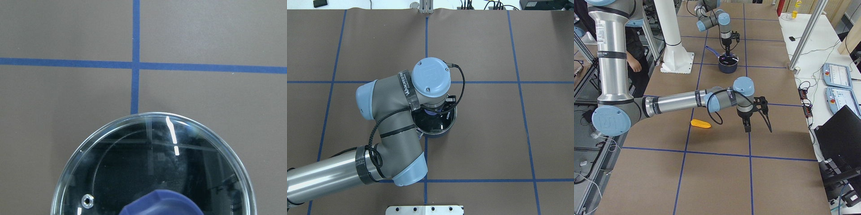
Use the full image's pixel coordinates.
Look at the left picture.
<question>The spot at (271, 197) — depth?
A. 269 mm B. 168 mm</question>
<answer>A</answer>
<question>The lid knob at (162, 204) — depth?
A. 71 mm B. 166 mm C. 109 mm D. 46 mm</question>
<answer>B</answer>
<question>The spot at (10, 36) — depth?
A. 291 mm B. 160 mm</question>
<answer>A</answer>
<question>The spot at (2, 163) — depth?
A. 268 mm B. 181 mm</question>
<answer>A</answer>
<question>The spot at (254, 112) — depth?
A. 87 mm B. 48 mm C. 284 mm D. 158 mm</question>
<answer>C</answer>
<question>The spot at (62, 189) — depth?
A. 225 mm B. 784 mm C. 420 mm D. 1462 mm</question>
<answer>A</answer>
